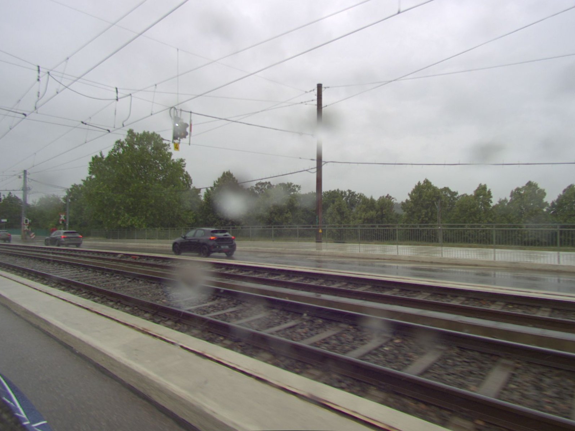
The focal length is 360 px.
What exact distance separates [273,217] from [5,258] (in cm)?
4617

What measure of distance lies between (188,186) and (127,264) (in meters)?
55.7

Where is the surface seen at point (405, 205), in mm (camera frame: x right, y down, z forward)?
(22675, -1789, 68219)

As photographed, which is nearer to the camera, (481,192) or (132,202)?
(132,202)

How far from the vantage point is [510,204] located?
6659 cm

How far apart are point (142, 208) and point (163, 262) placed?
1345 inches

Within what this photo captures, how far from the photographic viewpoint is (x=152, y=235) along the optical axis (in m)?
44.6

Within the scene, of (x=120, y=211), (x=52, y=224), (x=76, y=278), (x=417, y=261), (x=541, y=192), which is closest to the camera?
(x=76, y=278)

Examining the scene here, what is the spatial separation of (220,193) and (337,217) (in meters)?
23.4

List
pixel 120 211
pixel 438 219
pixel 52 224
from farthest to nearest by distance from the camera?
pixel 52 224
pixel 438 219
pixel 120 211

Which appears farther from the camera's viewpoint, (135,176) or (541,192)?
(541,192)

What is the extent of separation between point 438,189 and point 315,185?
1837 inches

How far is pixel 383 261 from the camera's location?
655 inches

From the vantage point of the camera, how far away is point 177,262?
45.3 ft

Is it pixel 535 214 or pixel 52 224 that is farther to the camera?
pixel 52 224

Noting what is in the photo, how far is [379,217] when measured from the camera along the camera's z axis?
63.3 m

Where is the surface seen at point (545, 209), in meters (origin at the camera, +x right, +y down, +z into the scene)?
(48.44, -1.13, 66.37)

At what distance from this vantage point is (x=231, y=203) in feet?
210

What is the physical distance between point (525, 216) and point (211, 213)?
56209 mm

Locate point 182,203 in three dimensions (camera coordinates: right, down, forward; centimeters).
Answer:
(-1504, -170, 5141)

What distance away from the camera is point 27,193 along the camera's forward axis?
56190 millimetres

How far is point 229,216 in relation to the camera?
63.7m

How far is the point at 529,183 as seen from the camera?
64.7 metres
